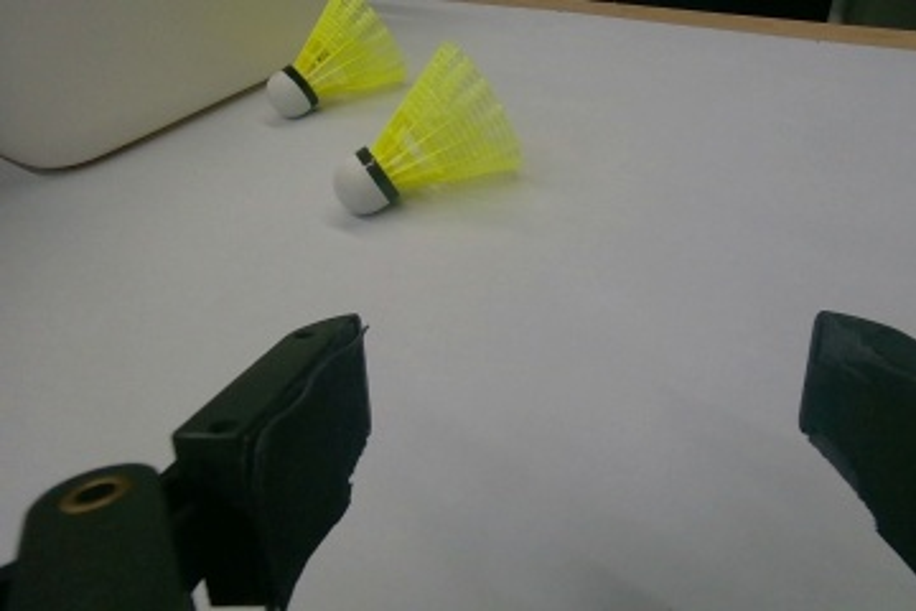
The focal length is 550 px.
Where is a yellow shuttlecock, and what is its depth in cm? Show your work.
Position in the image: (349, 62)
Edges: (283, 69), (387, 33)
Apparent size = sqrt((387 - 283)^2 + (69 - 33)^2) = 110 px
Real size ≈ 6.6 cm
Distance from the camera = focal length * real size / apparent size = 550 * 6.6 / 110 = 33.0 cm
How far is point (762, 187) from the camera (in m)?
0.249
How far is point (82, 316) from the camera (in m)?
0.221
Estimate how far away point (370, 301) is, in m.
0.213
